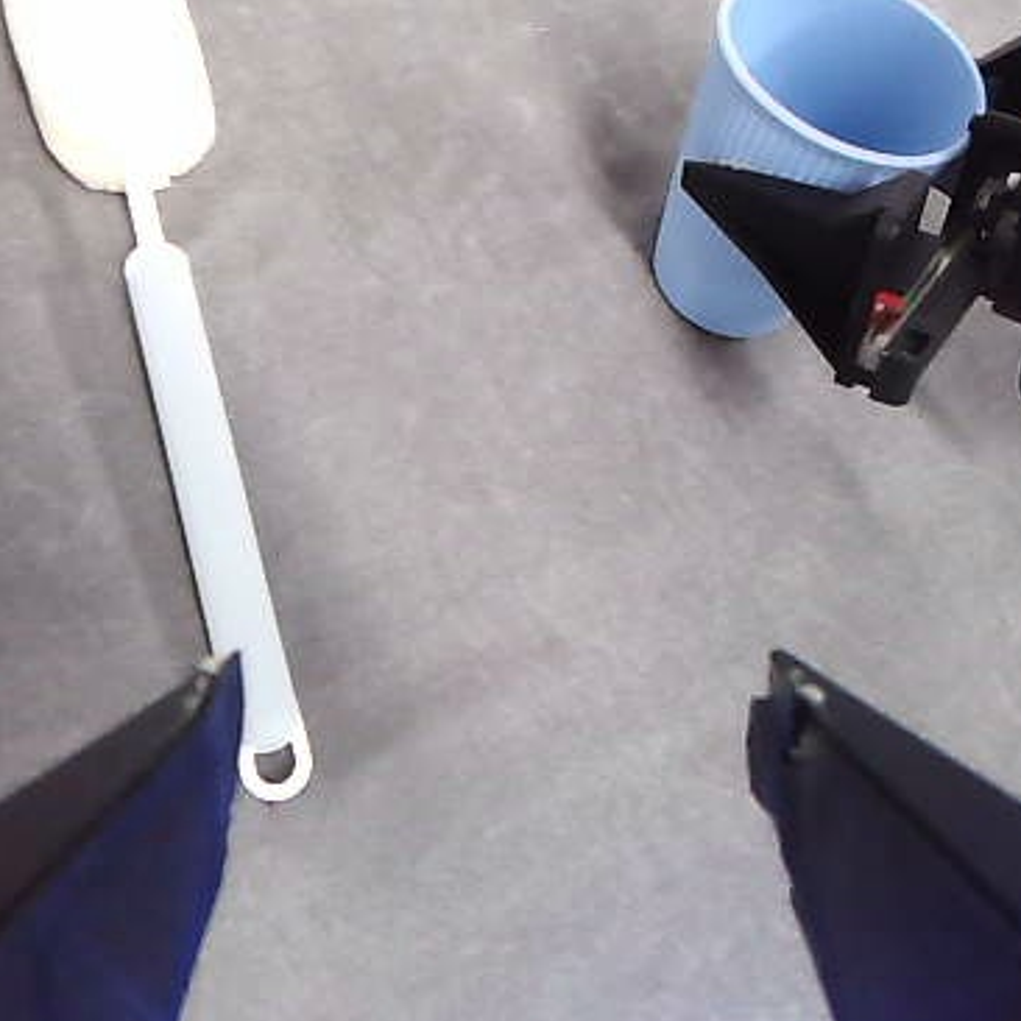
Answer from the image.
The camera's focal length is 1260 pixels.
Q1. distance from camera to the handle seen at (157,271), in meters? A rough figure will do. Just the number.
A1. 0.38

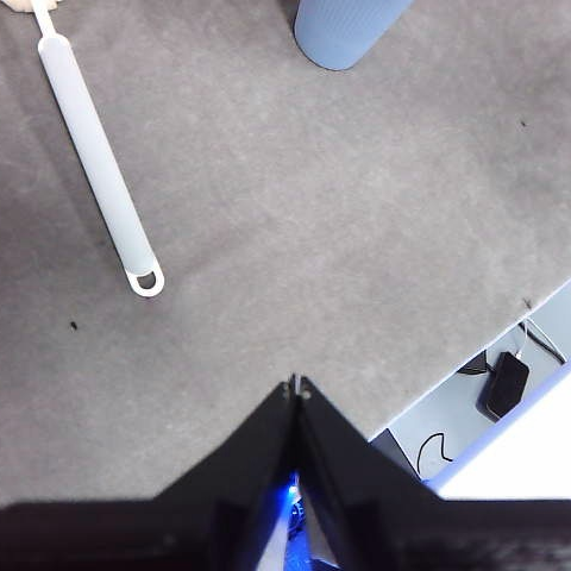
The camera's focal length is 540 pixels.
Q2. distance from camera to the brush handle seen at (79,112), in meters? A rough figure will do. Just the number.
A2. 0.32

